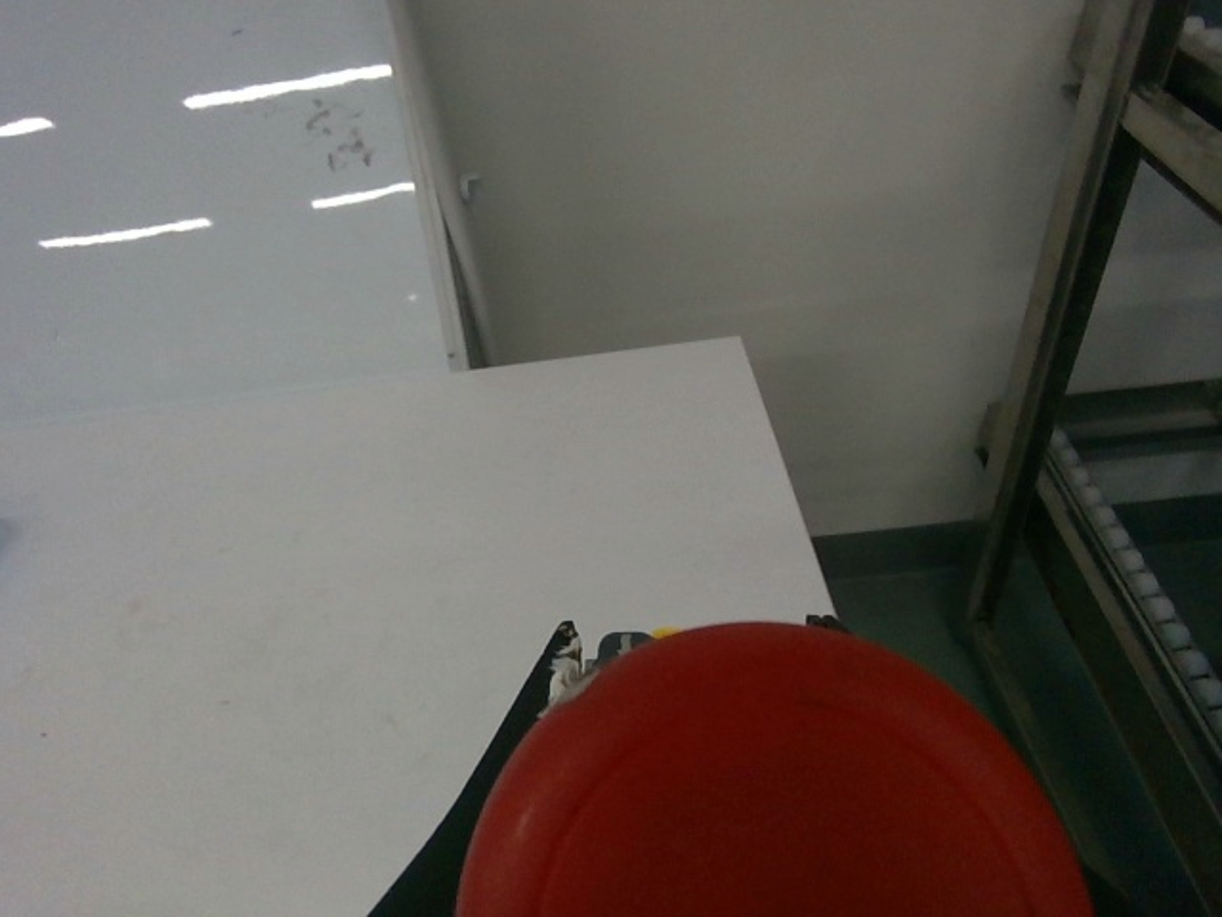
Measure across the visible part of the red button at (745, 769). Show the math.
Actual span ≈ 4.9 cm
Opposite edges: (505, 769), (1026, 769)
Apparent span = 1026 − 505 = 521 px
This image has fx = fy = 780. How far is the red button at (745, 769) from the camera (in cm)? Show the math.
Depth = focal length × actual span / apparent span = 780 × 4.9 / 521 = 7.3 cm
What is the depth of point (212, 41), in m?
0.601
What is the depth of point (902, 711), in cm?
7.3
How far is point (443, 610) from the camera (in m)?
0.471
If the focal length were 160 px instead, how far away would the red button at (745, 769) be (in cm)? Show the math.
Depth = focal length × actual span / apparent span = 160 × 4.9 / 521 = 1.5 cm
